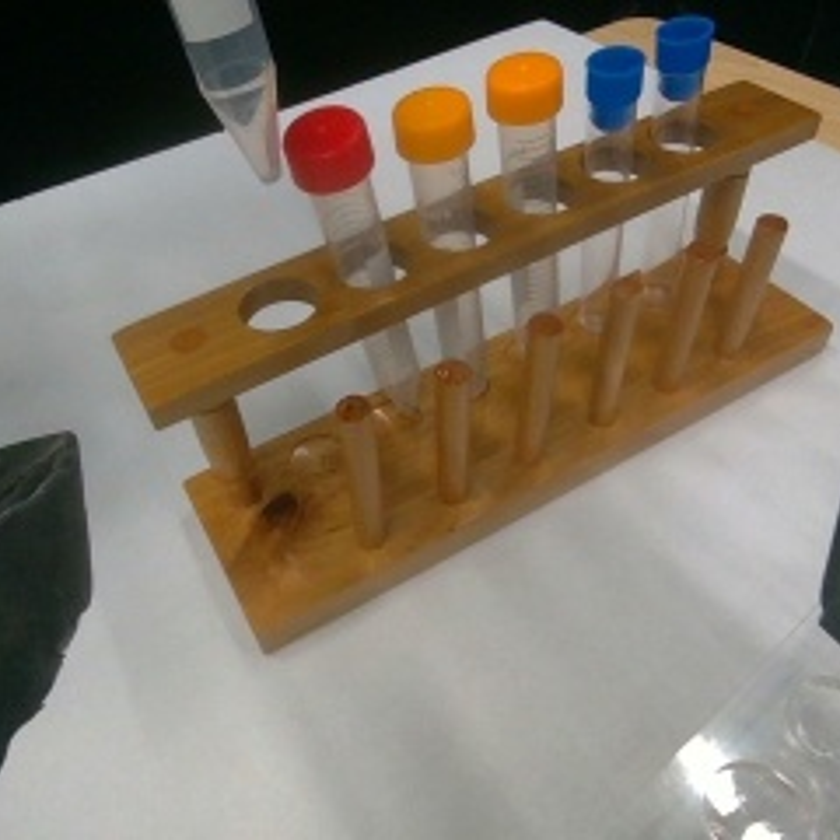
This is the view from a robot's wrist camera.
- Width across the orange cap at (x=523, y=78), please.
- 2 centimetres
